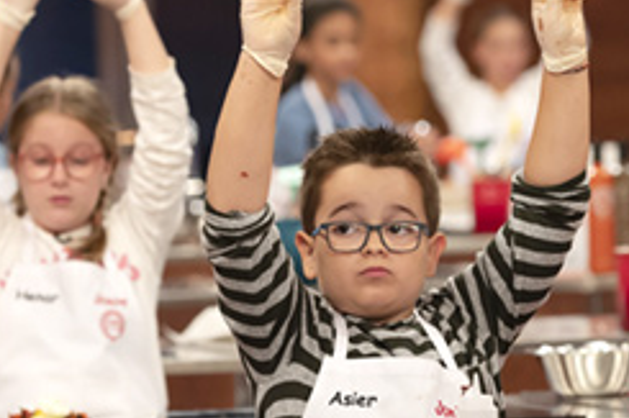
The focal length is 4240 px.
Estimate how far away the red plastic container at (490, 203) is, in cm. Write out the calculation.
Opposite edges: (491, 174), (488, 233)
True size ~ 16.8 cm
Size in pixels = sqrt((491 - 488)**2 + (233 - 174)**2) = 59 px
Distance from the camera = focal length * true size / size in pixels = 4240 * 16.8 / 59 = 1207.3 cm
